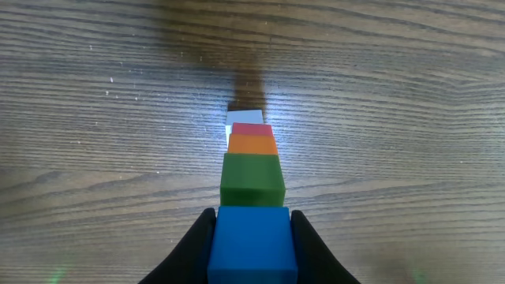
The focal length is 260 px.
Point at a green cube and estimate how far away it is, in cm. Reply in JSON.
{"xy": [253, 188], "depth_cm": 10.6}
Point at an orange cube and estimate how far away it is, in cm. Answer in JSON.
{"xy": [246, 144], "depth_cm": 13.6}
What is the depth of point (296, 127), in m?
0.20
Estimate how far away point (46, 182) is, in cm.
21.9
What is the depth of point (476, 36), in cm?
17.6
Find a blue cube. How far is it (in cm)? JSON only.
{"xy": [253, 259], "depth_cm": 7.6}
